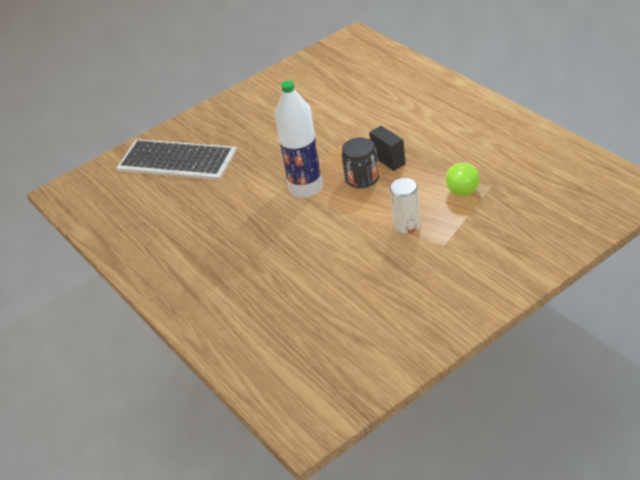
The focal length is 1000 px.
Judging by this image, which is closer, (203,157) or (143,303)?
(143,303)

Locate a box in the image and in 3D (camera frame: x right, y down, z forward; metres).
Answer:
(388, 147), at (0.172, -0.232, 2.510)

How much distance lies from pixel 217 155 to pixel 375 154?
456mm

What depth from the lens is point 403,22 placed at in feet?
14.123

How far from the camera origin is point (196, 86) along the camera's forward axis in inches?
162.95

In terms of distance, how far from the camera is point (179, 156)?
269.6cm

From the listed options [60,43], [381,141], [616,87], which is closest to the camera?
[381,141]

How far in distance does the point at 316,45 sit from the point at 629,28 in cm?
161.9

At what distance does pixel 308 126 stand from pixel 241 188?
11.43 inches

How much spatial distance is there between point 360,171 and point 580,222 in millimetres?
541

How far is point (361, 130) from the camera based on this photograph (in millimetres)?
2700

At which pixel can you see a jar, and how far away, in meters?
[360, 162], 2.455 meters

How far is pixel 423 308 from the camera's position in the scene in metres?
2.181

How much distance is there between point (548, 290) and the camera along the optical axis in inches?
85.55

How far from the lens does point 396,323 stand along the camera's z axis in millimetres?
2159

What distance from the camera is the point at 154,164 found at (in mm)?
2678

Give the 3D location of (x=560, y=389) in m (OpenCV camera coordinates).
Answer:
(0.660, 0.410, 2.745)

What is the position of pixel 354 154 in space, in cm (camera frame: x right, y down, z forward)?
(8.5, -20.9, 245.2)

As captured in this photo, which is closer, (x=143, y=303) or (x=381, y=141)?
(x=143, y=303)
